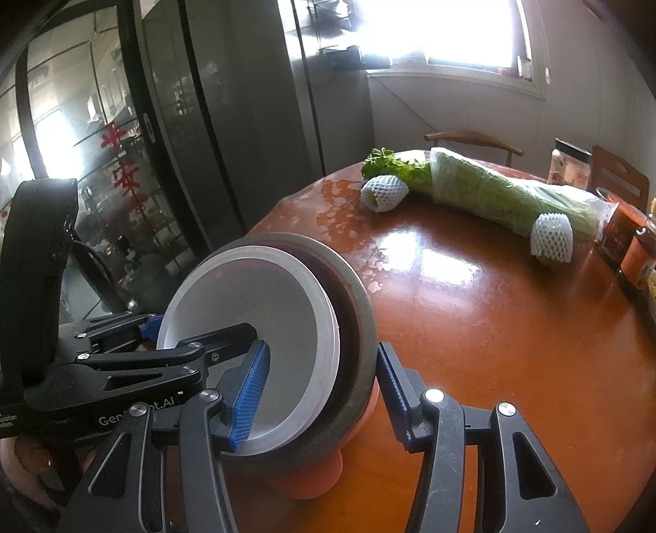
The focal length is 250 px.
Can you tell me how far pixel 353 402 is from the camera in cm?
9.5

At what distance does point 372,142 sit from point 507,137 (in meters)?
0.730

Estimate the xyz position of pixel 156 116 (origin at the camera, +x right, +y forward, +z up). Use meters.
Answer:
(-0.956, 0.982, 0.935)

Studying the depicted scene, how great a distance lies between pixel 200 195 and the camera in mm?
1258

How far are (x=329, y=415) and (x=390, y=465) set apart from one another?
3.58 inches

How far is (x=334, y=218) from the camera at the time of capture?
1.199 ft

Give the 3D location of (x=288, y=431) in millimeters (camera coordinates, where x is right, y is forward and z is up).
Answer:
(-14, 84, -58)

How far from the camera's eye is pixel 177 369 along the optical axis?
87mm

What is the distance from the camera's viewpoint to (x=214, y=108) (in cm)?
79.2

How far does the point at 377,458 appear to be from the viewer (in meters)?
0.138

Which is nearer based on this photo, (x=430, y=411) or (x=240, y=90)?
(x=430, y=411)

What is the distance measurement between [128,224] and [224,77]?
988 mm

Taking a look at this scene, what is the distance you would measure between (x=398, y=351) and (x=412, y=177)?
269 millimetres

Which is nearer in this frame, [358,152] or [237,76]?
[237,76]

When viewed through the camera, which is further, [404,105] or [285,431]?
[404,105]

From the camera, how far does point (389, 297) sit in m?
0.242

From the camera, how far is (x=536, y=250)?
222 millimetres

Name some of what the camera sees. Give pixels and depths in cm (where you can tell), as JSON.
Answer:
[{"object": "orange plate", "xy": [319, 479], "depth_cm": 11.6}, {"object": "glass door", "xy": [119, 164]}]
